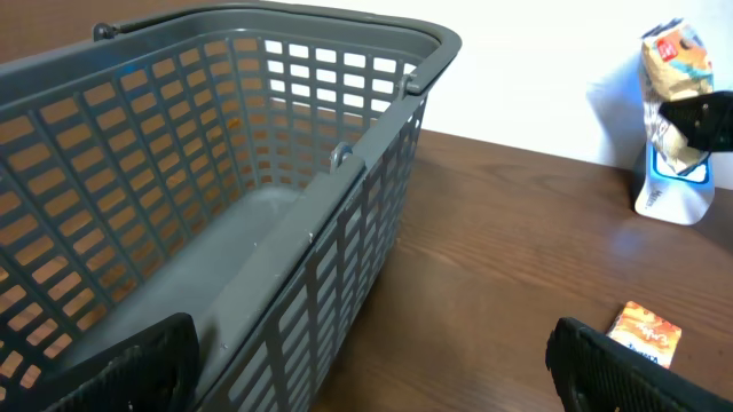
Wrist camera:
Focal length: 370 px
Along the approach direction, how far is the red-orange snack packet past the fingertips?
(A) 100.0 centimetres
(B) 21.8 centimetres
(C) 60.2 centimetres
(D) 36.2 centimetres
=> (B)
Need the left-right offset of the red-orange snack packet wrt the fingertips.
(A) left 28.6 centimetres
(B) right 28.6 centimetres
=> (B)
